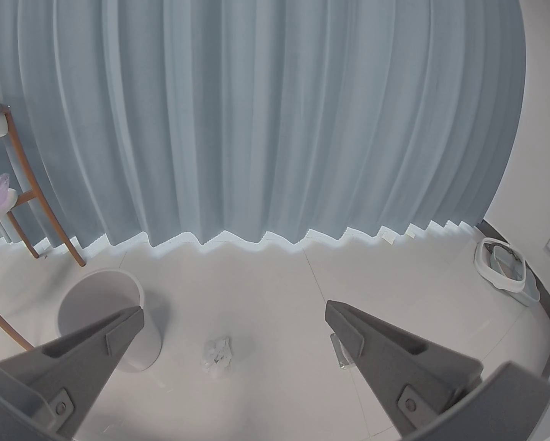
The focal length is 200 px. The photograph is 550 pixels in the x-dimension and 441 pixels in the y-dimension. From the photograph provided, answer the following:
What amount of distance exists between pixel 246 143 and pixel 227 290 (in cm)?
47.2

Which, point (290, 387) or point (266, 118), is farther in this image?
point (266, 118)

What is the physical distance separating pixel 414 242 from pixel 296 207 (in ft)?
1.996

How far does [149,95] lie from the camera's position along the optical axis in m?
0.445

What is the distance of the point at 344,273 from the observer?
27.78 inches

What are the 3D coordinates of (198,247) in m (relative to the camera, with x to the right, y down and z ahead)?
(-0.301, 0.108, 0.746)

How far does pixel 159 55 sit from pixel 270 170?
0.505 m

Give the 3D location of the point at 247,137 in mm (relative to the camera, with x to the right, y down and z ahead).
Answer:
(-81, -256, 582)

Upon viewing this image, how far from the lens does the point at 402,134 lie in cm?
63.4

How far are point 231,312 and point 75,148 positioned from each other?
0.715 meters

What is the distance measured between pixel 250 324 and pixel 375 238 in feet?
2.133

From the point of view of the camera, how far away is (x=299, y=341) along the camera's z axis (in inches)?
20.08

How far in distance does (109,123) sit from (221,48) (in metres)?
0.430

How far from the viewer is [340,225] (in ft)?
2.709

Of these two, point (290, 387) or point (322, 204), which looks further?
point (322, 204)

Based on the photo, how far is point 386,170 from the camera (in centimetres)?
71.9

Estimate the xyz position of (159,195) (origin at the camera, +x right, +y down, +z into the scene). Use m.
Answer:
(-0.411, -0.090, 0.635)

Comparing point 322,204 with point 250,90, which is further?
point 322,204

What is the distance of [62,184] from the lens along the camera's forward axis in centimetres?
46.8

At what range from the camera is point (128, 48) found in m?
0.324

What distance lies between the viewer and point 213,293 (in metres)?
0.599
